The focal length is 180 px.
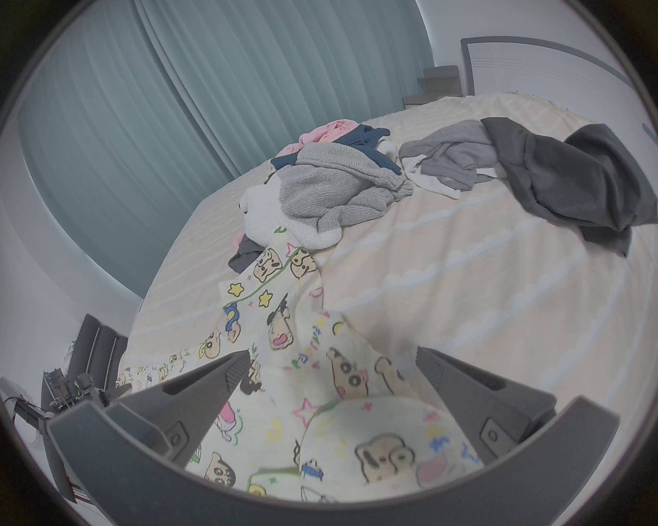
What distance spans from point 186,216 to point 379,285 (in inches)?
57.60

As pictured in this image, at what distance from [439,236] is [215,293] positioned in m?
0.364

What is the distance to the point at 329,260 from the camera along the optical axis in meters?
0.234

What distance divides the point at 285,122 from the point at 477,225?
1.170 m

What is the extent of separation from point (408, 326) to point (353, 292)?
0.068 m

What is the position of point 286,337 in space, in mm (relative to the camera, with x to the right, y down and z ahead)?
(-39, 69, 155)

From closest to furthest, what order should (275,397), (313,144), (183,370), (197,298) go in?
1. (275,397)
2. (183,370)
3. (313,144)
4. (197,298)

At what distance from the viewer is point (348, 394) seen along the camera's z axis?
0.395ft

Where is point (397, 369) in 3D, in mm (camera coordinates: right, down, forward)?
(57, 88, 129)

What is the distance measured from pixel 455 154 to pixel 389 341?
320mm

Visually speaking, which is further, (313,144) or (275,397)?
(313,144)

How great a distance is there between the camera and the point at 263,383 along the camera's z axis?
0.133 metres

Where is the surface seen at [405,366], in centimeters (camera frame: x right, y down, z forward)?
(6.4, 8.7, 12.9)

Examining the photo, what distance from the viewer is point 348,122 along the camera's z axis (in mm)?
318

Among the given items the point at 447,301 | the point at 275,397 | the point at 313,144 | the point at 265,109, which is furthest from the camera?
the point at 265,109

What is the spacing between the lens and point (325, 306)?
0.636 ft

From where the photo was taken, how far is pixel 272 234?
0.233 m

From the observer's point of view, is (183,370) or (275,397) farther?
(183,370)

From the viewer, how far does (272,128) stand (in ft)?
2.946

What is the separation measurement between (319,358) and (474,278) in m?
0.173

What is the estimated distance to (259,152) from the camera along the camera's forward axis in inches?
38.05

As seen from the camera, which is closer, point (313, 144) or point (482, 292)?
point (482, 292)

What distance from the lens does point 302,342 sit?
0.159 metres
